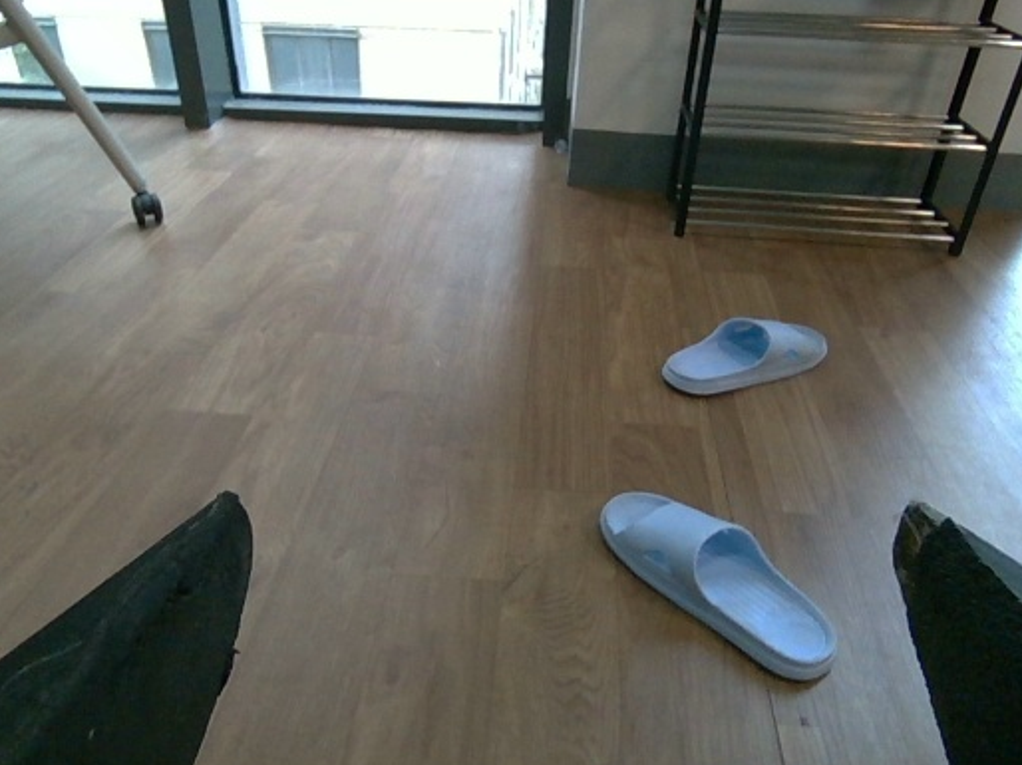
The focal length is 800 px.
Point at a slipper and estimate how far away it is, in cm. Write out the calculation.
Position in the image: (700, 561)
Edges: (612, 498), (834, 653)
Apparent size = sqrt((834 - 612)^2 + (653 - 498)^2) = 271 px
Real size: about 23.3 cm
Depth = focal length * real size / apparent size = 800 * 23.3 / 271 = 68.8 cm
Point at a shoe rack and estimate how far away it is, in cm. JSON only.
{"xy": [850, 223], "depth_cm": 146.8}
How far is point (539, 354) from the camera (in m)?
1.06
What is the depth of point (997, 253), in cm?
140.1
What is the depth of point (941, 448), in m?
0.91
